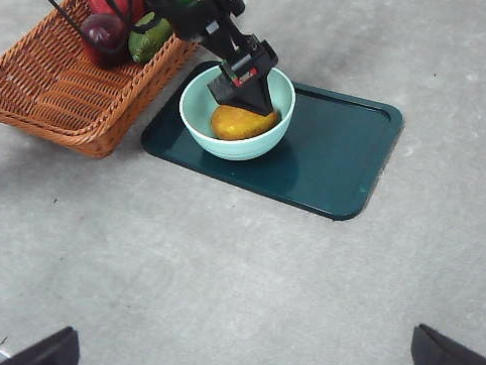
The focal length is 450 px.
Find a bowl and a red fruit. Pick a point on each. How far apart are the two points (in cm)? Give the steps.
Bowl: at (198, 104), depth ≈ 49.0 cm
Red fruit: at (106, 30), depth ≈ 54.7 cm
Difference across the image ≈ 15.5 cm
Depth difference = 54.7 − 49.0 = 5.7 cm
Distance = √(difference across the image² + depth difference²) = √(15.5² + 5.7²) = 16.5 cm
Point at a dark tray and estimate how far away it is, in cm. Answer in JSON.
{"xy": [323, 169], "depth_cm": 47.8}
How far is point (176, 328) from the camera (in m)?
0.404
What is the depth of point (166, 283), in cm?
42.8
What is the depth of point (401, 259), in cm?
41.8
